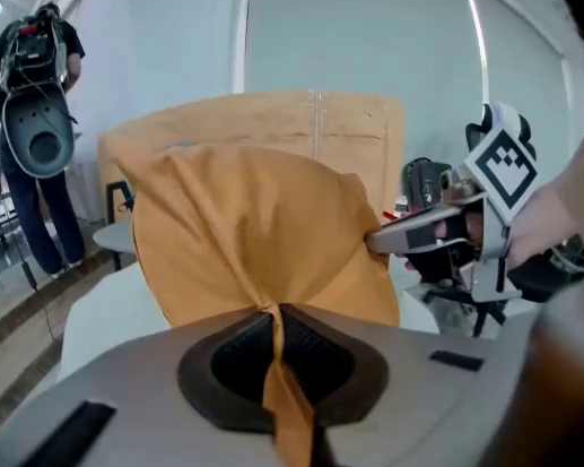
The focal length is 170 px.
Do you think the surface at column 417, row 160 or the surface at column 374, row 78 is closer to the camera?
The surface at column 374, row 78.
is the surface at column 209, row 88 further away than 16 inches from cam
Yes.
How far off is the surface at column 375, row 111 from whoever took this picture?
25 inches.
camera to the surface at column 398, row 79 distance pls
27 inches.
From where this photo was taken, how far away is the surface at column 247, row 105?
25 inches.
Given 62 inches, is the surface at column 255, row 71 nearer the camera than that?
Yes.
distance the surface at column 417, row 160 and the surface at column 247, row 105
41 inches.
